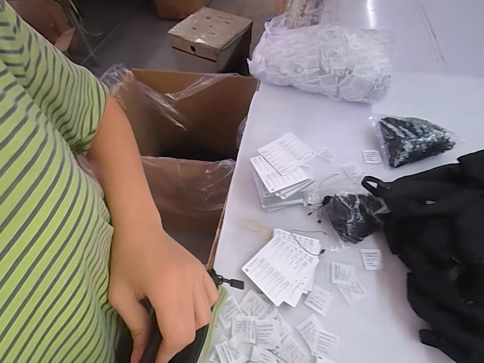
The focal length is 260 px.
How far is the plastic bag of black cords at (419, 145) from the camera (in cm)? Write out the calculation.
Opposite edges: (379, 141), (456, 142)
Real span ≈ 19.2 cm
Span in pixels = √((456 − 379)² + (142 − 141)²) = 77 px
Depth = focal length × real span / span in pixels = 260 × 19.2 / 77 = 64.8 cm
